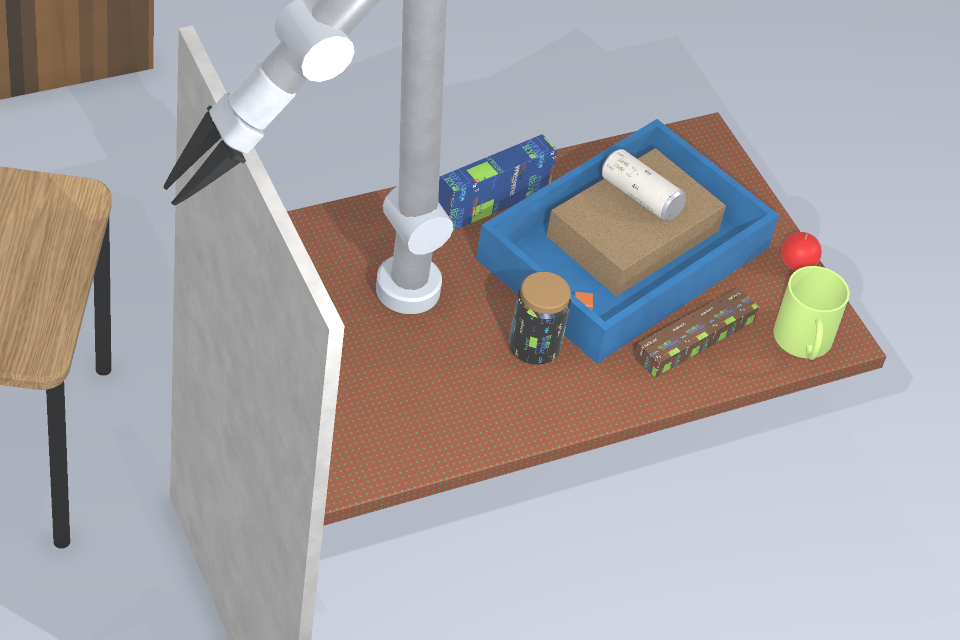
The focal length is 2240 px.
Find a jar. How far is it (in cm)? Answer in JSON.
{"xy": [540, 318], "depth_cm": 316.4}
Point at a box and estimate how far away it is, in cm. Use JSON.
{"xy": [696, 332], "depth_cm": 327.6}
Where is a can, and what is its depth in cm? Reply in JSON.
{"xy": [644, 185], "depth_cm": 336.8}
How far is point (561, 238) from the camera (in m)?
3.386
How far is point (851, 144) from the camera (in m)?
4.622
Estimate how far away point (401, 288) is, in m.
3.267
